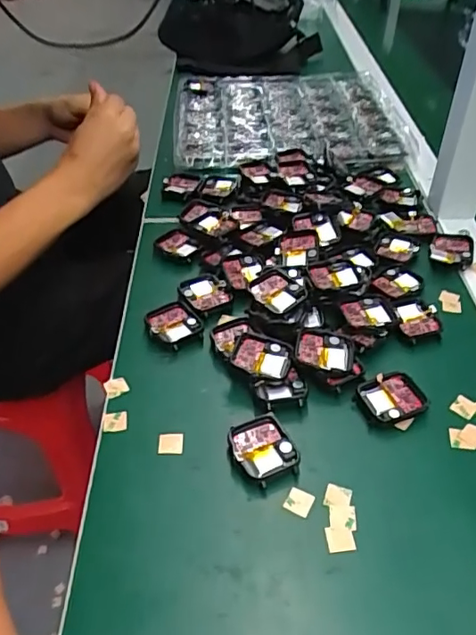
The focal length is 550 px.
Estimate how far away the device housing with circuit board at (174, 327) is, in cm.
44.0
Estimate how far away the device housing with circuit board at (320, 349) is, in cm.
40.7
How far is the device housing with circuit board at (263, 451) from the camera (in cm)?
35.6
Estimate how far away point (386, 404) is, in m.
0.383
